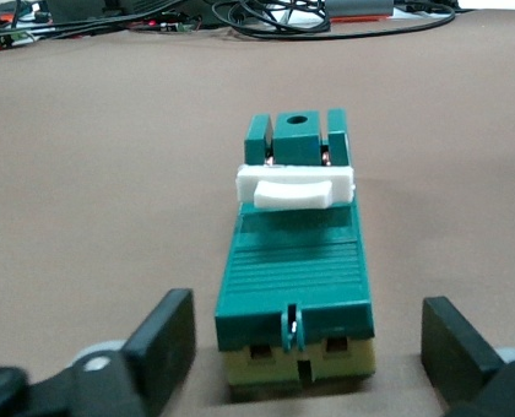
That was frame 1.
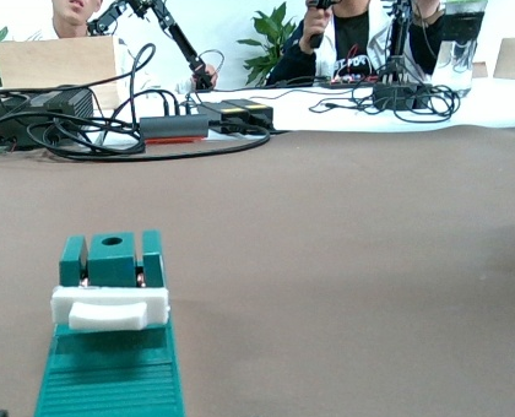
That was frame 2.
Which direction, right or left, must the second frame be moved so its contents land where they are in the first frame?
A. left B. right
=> B
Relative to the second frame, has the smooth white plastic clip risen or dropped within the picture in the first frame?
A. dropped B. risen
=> B
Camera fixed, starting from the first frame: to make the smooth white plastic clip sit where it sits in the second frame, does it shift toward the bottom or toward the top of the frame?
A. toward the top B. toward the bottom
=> B
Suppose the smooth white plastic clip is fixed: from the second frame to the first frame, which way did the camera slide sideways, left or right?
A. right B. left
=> B
